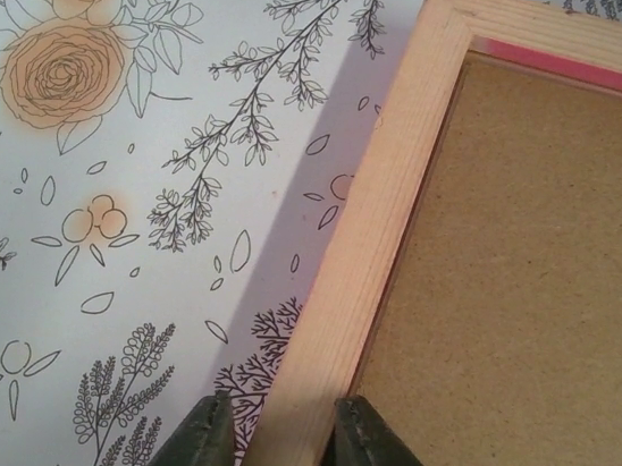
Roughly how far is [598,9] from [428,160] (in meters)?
0.08

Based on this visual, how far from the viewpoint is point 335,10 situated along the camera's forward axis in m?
0.15

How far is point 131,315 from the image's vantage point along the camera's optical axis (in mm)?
120

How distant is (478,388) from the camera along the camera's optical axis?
10.7 cm

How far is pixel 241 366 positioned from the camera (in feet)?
0.38

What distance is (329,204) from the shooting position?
128 millimetres

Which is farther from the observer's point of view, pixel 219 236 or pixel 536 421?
pixel 219 236

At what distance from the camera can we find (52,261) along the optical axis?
0.12 metres

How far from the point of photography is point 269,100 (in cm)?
13.9

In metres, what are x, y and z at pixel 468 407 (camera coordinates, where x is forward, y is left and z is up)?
(0.106, -0.033, -0.037)

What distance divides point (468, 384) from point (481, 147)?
56 mm

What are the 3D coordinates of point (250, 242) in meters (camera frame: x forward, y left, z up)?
(0.125, 0.016, -0.002)

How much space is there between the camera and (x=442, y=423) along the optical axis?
0.345ft

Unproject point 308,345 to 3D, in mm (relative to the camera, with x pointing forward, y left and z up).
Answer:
(102, 1, -23)

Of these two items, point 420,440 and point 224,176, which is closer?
point 420,440

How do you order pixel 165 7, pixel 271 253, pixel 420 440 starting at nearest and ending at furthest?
pixel 420 440
pixel 271 253
pixel 165 7

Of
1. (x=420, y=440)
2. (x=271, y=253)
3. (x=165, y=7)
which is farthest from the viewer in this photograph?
(x=165, y=7)

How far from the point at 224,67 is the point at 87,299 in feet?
0.25

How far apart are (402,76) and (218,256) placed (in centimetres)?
6.3

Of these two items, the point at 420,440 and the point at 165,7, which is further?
the point at 165,7

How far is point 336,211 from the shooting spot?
0.418 feet

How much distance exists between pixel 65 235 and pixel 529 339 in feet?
0.38

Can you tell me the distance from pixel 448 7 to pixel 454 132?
0.106 ft
